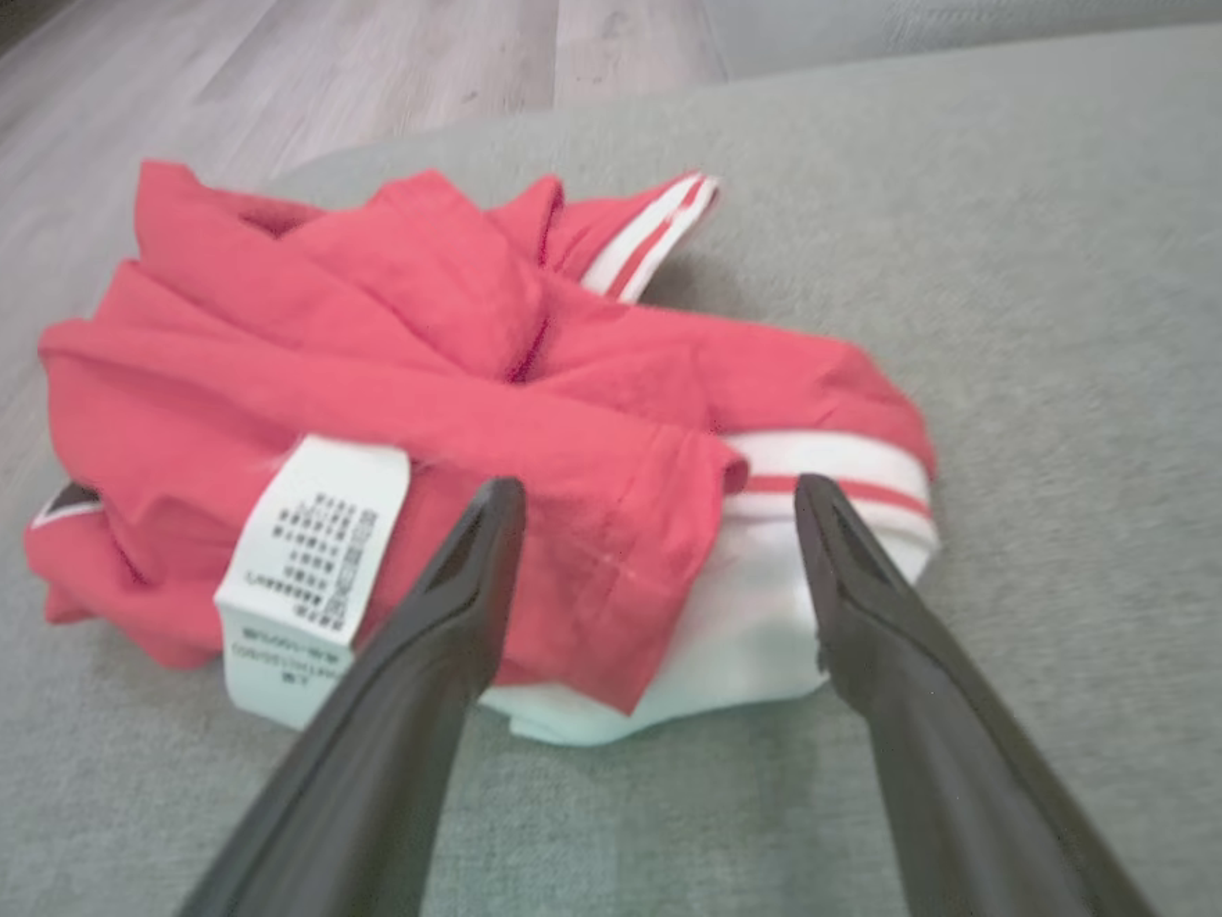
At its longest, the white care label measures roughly 5.3 cm.
